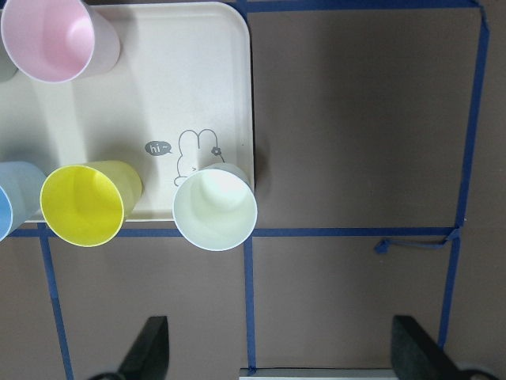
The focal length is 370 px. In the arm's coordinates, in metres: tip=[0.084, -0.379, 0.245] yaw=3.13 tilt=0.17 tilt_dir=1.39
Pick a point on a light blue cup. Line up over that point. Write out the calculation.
Light blue cup: at (21, 180)
Spot straight below the gripper: (272, 182)
Gap right in the image ~ -0.251 m
Gap up in the image ~ 0.013 m
Image right, in the arm's axes = (cos(yaw), sin(yaw)) = (cos(3.13), sin(3.13)) = (-1.000, 0.012)
Image up, in the arm's axes = (-sin(yaw), cos(yaw)) = (-0.012, -1.000)
Move = gap right * image right + gap up * image up = -0.251 * (-1.000, 0.012) + 0.013 * (-0.012, -1.000) = (0.251, -0.016) m
New position = tip + move = (0.084, -0.379) + (0.251, -0.016) = (0.335, -0.395) m
Length of the move = sqrt(0.251**2 + (-0.016)**2) = 0.252 m
Lined up already (within 0.02 m)? 0.252 >= 0.02, so no
